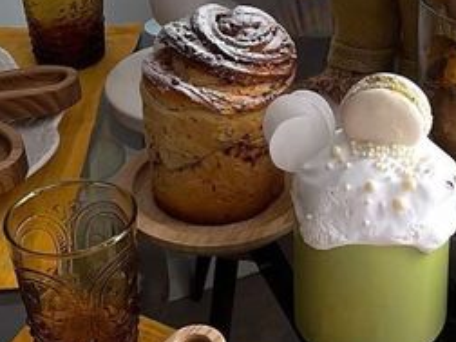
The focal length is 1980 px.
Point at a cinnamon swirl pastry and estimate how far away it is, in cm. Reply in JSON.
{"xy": [216, 113], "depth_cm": 124.8}
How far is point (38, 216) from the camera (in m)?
1.23
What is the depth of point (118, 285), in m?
1.19
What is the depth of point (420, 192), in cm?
118.1
